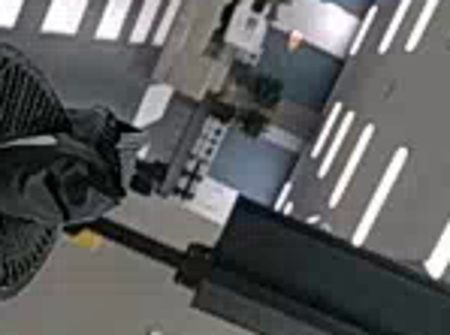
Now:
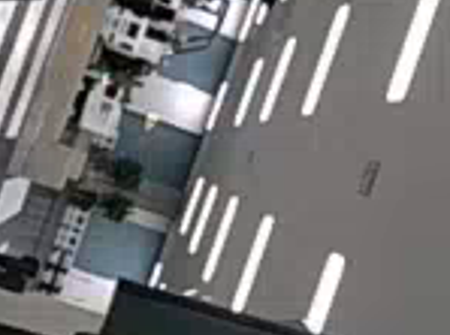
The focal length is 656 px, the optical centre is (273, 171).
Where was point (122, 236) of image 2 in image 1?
[255, 152]
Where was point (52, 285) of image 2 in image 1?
[187, 191]
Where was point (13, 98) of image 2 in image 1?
[162, 5]
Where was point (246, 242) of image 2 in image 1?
[376, 173]
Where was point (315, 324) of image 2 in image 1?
[436, 267]
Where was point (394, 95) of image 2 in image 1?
out of view
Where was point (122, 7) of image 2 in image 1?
out of view
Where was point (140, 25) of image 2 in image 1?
out of view
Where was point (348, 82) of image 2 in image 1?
out of view
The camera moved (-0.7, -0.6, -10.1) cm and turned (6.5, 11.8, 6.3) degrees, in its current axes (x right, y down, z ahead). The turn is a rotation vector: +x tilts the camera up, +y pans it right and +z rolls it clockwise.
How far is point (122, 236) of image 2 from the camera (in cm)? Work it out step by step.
Same point in image 1: (255, 152)
Lens distortion: small
With the camera's turn undone = (255, 152) rotated by (-6.5, -11.8, -6.3) degrees = (119, 237)
Shift in x = 119 - 122 = -3 px, too small to triangulate
Depth ≈ 1226.3 cm
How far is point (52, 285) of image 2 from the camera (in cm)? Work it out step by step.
Same point in image 1: (187, 191)
Lens distortion: small
With the camera's turn undone = (187, 191) rotated by (-6.5, -11.8, -6.3) degrees = (49, 287)
Shift in x = 49 - 52 = -3 px, too small to triangulate
Depth ≈ 1201.8 cm
